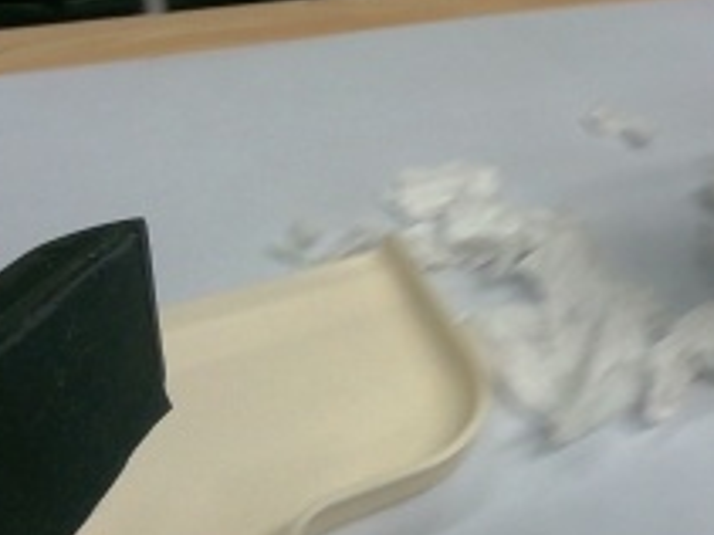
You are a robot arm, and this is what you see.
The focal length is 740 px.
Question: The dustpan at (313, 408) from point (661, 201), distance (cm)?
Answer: 19.2 centimeters.

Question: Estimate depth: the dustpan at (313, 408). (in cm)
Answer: 24.1 centimeters.

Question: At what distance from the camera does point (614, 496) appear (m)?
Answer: 0.218 meters.

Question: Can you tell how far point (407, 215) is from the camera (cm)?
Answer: 31.3 centimeters.

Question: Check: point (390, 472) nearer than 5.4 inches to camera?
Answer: Nope.

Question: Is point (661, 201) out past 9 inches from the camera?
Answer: Yep.

